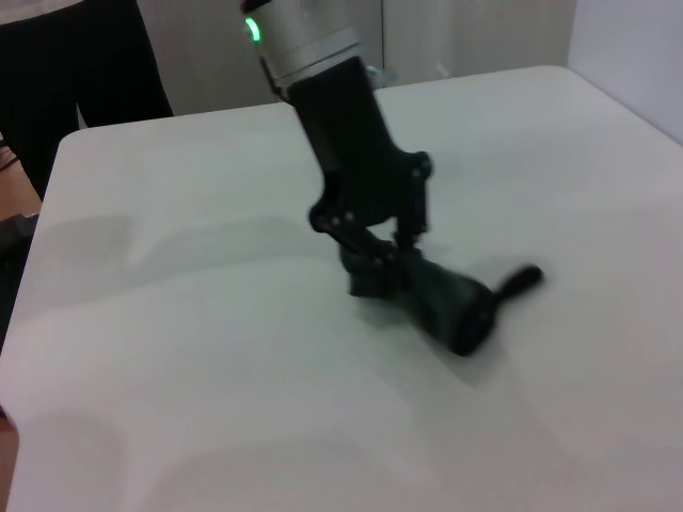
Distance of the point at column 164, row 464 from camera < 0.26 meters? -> Nope
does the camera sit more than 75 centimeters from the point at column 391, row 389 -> Nope
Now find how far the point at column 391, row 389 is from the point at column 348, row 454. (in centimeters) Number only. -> 5.2
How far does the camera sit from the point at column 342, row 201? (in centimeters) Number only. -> 38.9
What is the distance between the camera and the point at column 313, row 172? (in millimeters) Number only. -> 608
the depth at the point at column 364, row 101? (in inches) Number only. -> 14.3
